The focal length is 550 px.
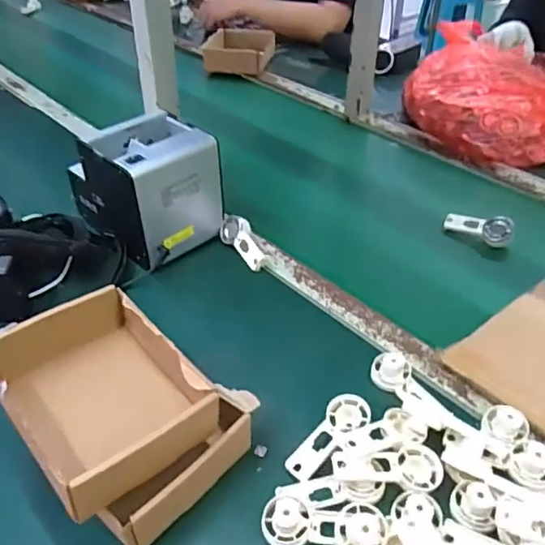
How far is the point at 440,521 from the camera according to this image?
0.44 metres

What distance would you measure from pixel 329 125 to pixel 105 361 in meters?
0.78

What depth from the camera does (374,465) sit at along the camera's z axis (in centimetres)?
46.9

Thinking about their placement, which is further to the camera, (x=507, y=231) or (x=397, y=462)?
(x=507, y=231)

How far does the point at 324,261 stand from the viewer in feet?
3.25

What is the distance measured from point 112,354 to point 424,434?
297 mm

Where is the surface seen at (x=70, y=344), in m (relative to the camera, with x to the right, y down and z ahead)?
(-0.189, 0.067, 0.512)

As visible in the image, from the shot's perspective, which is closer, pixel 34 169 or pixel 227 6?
pixel 34 169

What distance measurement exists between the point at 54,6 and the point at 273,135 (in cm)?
130.2

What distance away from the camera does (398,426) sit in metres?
0.50

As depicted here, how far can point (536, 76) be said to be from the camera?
0.94 meters

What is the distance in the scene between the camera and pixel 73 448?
0.45 meters

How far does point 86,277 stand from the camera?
0.69 m

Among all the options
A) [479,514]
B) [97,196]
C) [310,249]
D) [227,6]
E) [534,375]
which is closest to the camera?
[479,514]

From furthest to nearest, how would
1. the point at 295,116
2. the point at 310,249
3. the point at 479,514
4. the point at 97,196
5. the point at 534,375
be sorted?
the point at 295,116, the point at 310,249, the point at 97,196, the point at 534,375, the point at 479,514

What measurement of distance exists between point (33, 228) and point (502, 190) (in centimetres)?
70.5

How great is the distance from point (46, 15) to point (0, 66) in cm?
80.5

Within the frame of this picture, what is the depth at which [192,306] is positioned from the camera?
2.086ft

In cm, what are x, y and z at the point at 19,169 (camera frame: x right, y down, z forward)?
(-56.0, -22.8, 120.7)

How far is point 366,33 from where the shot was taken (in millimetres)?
994

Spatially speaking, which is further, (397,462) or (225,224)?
(225,224)

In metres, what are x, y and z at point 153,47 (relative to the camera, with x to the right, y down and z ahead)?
(-0.155, -0.294, 0.715)

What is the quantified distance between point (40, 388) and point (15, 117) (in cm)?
88.2
